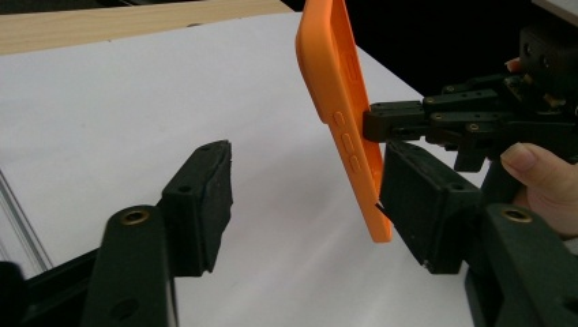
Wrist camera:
Say which is nearer to the lens: point (187,22) or point (271,271).
Closer: point (271,271)
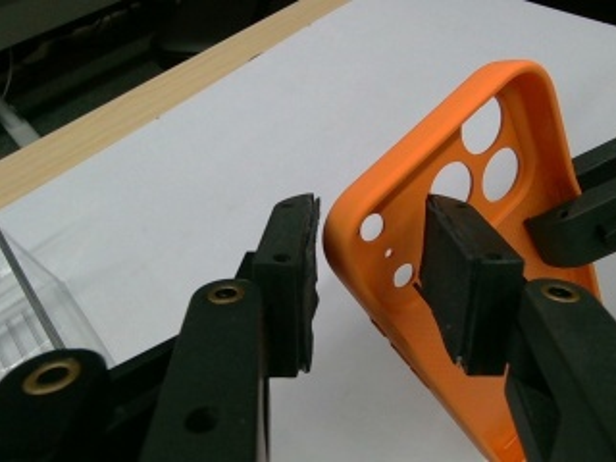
Say which is nearer to the lens: point (439,226) or point (453,397).
Closer: point (439,226)
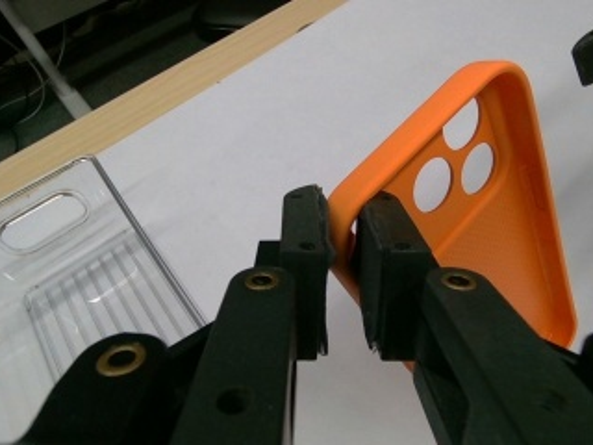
Say which is nearer to the lens: point (45,75) or point (551,319).
Closer: point (551,319)
